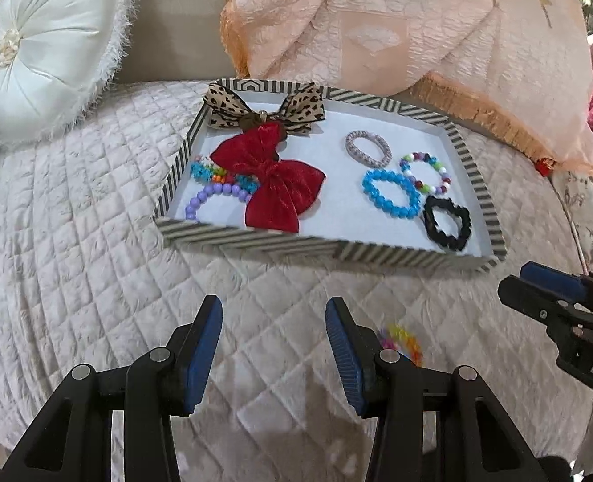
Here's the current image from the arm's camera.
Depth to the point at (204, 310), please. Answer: 103 millimeters.
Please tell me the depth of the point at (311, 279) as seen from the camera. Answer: 223 millimeters.
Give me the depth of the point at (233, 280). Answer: 214 millimeters.
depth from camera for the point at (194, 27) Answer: 330 millimeters.
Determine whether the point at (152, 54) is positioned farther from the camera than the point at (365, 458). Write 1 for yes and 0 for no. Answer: 1
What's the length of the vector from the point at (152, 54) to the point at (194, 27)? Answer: 100 millimeters.
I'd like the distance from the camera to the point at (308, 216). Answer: 250 millimeters.
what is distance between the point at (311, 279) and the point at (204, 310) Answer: 130 millimeters.
